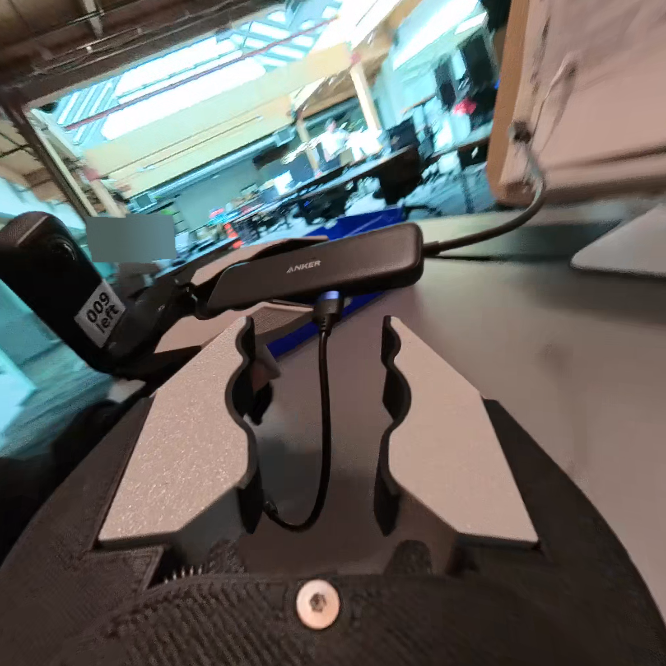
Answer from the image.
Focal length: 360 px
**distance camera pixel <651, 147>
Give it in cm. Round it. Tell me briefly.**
Along the camera's viewing axis, pixel <651, 147> is 26 cm out.

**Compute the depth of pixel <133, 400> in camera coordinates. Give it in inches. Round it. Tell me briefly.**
The camera is separated from pixel <133, 400> by 11 in.

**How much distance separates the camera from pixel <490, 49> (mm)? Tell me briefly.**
Measured from the camera, pixel <490, 49> is 2365 mm away.

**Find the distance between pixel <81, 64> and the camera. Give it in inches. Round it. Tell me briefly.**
Pixel <81, 64> lies at roughly 166 in from the camera.

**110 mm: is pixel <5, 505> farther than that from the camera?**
yes

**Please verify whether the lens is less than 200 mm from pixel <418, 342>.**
yes

